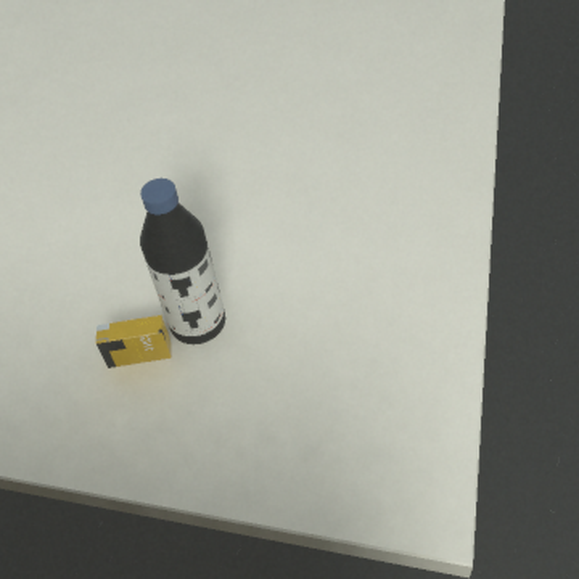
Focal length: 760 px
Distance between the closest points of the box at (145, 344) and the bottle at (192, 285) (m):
0.005 m
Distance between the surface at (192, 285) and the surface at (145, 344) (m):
0.085 m
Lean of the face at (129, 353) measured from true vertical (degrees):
0 deg
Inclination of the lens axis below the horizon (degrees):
52 deg
